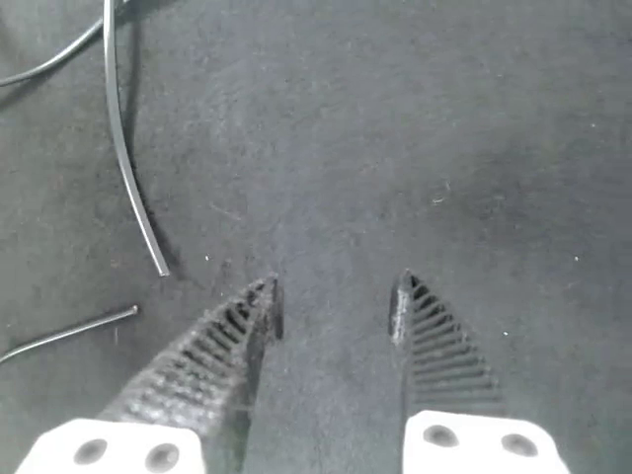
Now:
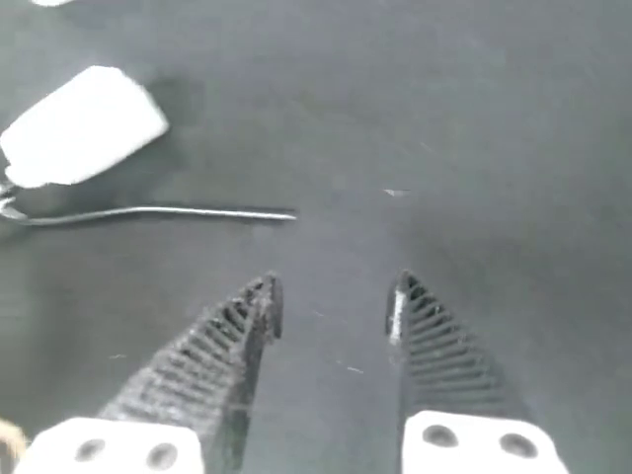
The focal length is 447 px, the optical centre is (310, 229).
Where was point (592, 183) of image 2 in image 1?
[355, 181]
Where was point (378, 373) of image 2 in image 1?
[257, 406]
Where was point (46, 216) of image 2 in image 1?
out of view
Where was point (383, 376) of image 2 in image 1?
[262, 407]
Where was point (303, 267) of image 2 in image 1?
[161, 340]
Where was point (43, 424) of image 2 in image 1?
out of view
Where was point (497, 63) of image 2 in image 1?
[241, 118]
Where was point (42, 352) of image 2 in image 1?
out of view
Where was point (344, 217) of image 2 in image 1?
[176, 286]
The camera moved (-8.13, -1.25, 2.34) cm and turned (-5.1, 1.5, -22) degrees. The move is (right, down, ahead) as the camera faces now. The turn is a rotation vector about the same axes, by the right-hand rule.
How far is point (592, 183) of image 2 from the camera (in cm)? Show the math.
In image 1: (355, 181)
Lens distortion: small
Without the rotation = (355, 181) rotated by (5.1, -1.5, 22) degrees = (366, 160)
Shift in x = 366 - 592 = -226 px
Pixels from centre = 366 - 310 = 56 px
Depth = (focal length * move right - pixels from centre * move ahead) / shift = (447 * (-8.13) - 56 * 2.34) / (-226) = (-3634.11 - 131.04) / (-226) = -3765.15 / (-226) = 16.7 cm
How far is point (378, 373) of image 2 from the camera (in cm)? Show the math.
In image 1: (257, 406)
Lens distortion: small
Without the rotation = (257, 406) rotated by (5.1, -1.5, 22) degrees = (193, 329)
Shift in x = 193 - 378 = -185 px
Pixels from centre = 193 - 310 = -117 px
Depth = (focal length * move right - pixels from centre * move ahead) / shift = (447 * (-8.13) - (-117) * 2.34) / (-185) = (-3634.11 - (-273.78)) / (-185) = -3360.33 / (-185) = 18.2 cm
